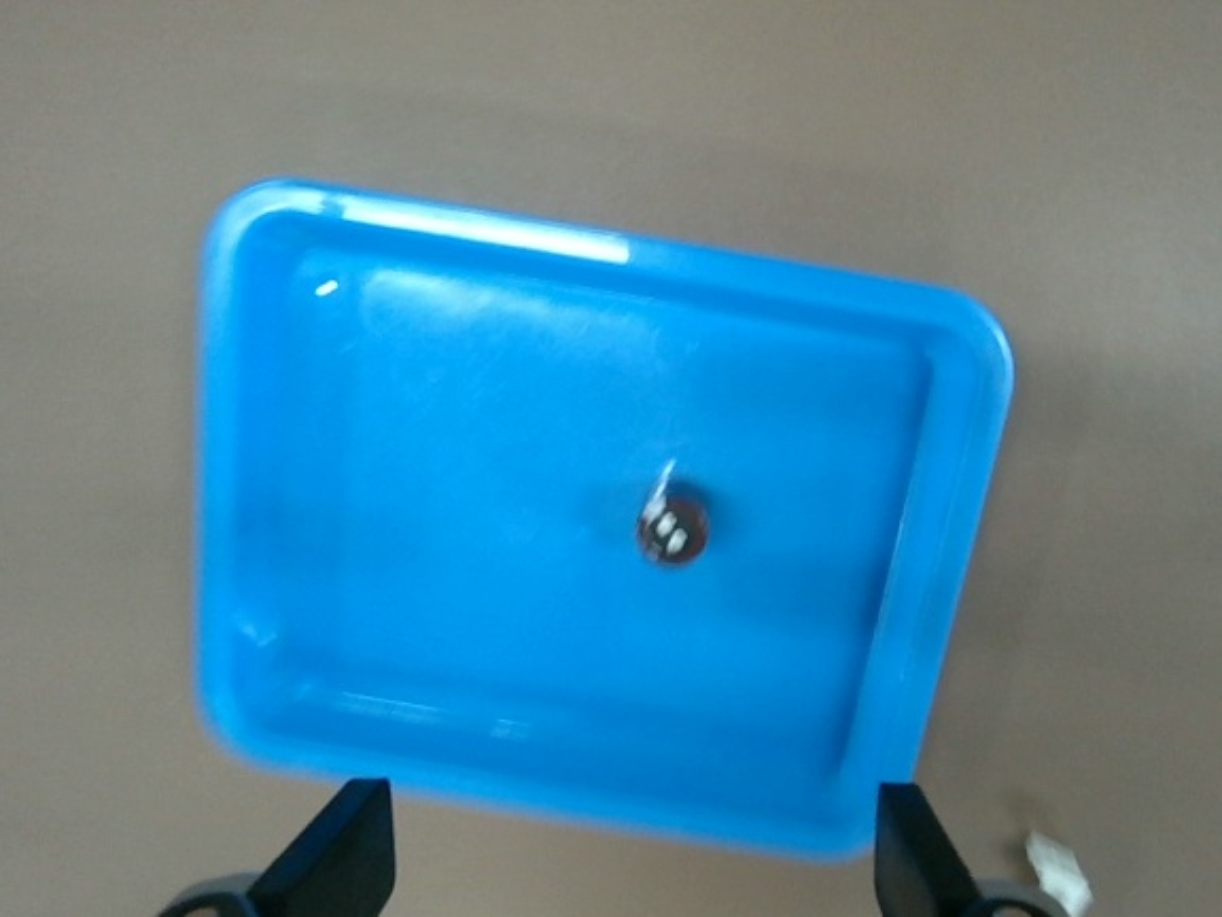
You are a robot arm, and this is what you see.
In reality, the blue tray @ (455, 398) is 33.4 cm wide.
